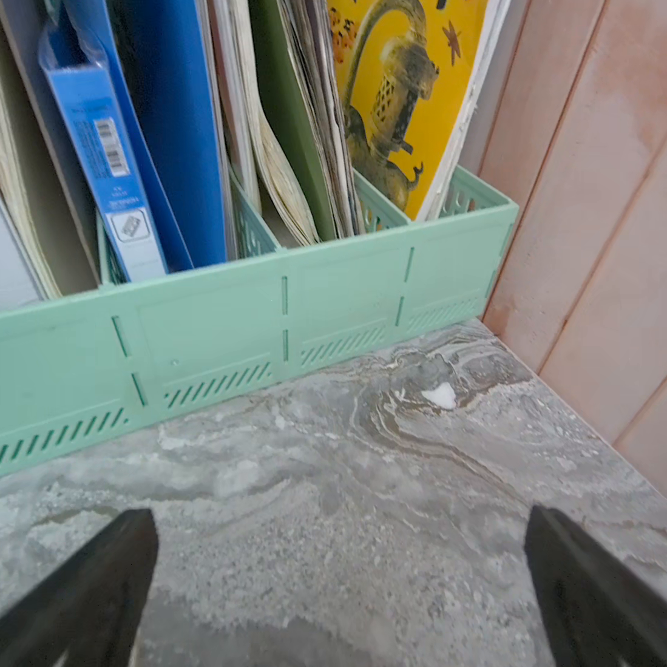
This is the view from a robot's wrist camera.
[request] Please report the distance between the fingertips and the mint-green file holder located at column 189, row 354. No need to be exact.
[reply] Something like 0.15 m.
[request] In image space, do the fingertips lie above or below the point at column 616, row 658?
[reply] The fingertips appear above the point at column 616, row 658 in the photo.
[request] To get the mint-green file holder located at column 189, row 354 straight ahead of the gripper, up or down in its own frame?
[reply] You'd move down.
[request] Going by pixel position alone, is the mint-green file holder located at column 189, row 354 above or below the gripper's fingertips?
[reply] The mint-green file holder located at column 189, row 354 appears above the gripper's fingertips in the image.
